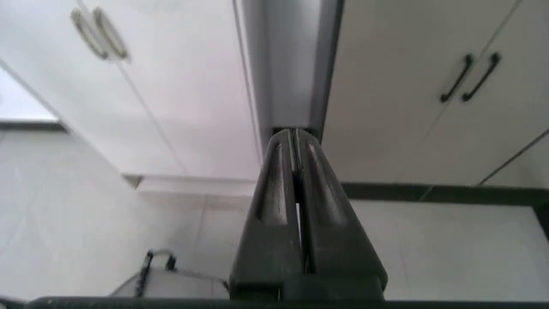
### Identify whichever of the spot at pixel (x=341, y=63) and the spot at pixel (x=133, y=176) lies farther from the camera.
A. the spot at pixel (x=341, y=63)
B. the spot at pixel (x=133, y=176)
B

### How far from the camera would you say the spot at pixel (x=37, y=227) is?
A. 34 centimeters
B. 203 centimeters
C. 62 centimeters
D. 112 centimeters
D

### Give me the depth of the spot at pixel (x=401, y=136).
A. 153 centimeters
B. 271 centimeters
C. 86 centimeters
C

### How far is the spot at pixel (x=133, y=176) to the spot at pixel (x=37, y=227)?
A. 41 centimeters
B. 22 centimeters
A

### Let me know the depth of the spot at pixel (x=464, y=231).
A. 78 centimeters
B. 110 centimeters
B

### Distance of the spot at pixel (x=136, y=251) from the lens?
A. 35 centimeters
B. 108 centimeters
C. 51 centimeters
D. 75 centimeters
B

